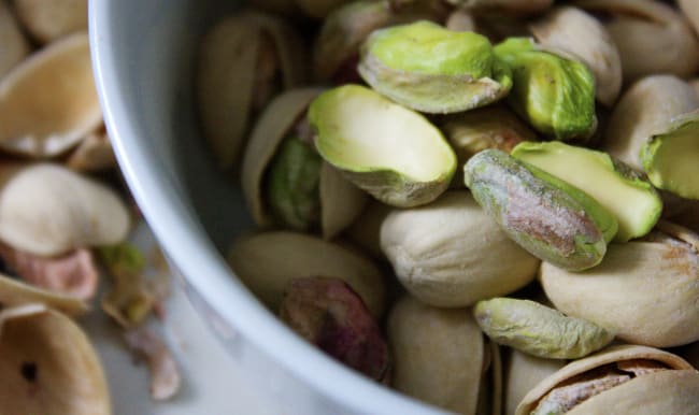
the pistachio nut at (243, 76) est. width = 13 mm
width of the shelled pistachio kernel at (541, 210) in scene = 8 mm
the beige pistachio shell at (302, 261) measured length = 20 mm
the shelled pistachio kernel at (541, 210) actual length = 18 mm
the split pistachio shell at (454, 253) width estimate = 13 mm
